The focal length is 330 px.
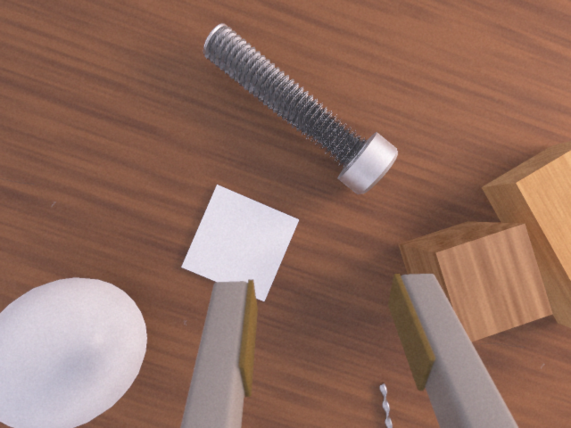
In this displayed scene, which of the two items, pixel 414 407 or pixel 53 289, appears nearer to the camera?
pixel 53 289

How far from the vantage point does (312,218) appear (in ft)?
0.615

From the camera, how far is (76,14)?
0.597ft

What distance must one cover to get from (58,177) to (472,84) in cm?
24.3

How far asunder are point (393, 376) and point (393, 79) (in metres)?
0.173

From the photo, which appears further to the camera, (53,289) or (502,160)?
(502,160)

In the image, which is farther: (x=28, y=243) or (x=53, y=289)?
(x=28, y=243)

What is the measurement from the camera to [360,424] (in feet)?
0.619

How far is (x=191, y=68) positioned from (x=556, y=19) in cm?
21.7

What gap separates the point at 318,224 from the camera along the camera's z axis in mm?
188

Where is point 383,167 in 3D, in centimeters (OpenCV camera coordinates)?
(4.7, -2.3, 15.8)

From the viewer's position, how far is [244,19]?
0.610 feet

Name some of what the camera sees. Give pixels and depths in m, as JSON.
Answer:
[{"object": "bolt", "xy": [300, 110], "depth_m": 0.166}, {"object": "ball", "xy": [68, 353], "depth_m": 0.124}, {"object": "tile", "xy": [240, 241], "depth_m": 0.183}, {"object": "block", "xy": [483, 274], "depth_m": 0.147}]

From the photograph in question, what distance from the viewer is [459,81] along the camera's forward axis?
192mm

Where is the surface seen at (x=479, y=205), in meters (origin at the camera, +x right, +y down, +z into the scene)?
(0.114, -0.005, 0.192)

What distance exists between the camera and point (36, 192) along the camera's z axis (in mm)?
181

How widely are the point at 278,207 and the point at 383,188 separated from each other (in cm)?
6.2

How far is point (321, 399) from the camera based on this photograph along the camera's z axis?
188mm
